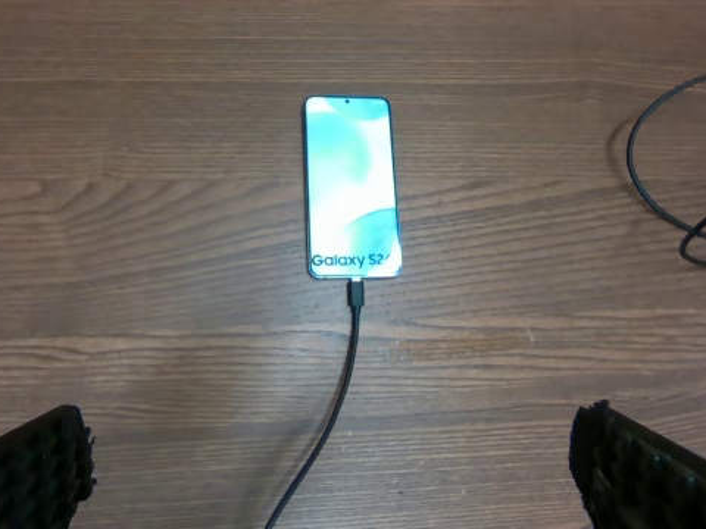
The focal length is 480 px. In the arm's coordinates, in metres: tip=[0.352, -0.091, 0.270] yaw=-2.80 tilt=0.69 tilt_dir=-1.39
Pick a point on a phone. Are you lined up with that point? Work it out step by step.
Phone: pixel (355, 249)
Spot straight below the gripper: (268, 390)
Gap right in the image ~ 0.064 m
Gap up in the image ~ 0.112 m
Image right, in the arm's axes = (cos(yaw), sin(yaw)) = (cos(-2.80), sin(-2.80)) = (-0.942, -0.335)
Image up, in the arm's axes = (-sin(yaw), cos(yaw)) = (0.335, -0.942)
Move = gap right * image right + gap up * image up = 0.064 * (-0.942, -0.335) + 0.112 * (0.335, -0.942) = (-0.023, -0.127) m
Goal = tip + move = (0.352, -0.091) + (-0.023, -0.127) = (0.329, -0.218) m
Distance to move = sqrt((-0.023)**2 + (-0.127)**2) = 0.129 m
Lined up (within 0.02 m)? 0.129 >= 0.02, so no
